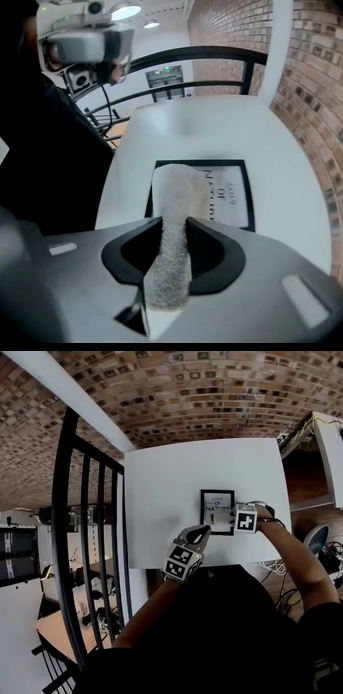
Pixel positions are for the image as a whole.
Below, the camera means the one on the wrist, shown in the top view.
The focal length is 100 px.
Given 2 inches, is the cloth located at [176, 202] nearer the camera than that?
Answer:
No.
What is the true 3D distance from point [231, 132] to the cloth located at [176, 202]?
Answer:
10.1 inches.
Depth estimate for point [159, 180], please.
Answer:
5.2 inches.
